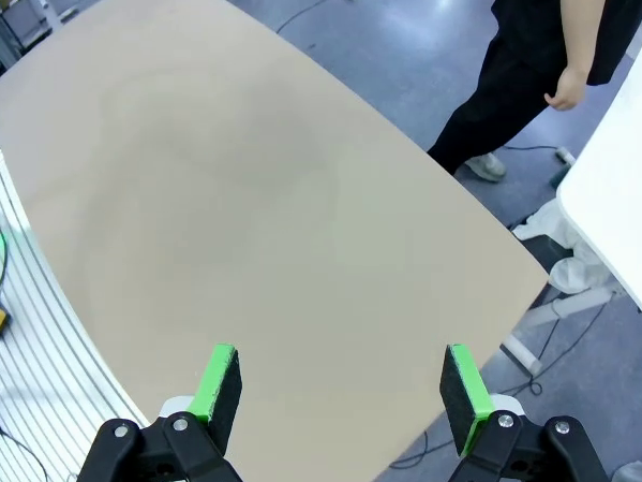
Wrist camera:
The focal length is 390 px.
**what depth is the point at (524, 385) at**
Around 1.33 meters.

**quick check: the point at (92, 374) or the point at (564, 359) closer to cam?**
The point at (92, 374).

**Can you tell how far the point at (520, 292) is from the camera?**
Around 0.55 meters.

**Tell me the distance between the camera and the point at (392, 116).**
Around 1.74 meters.

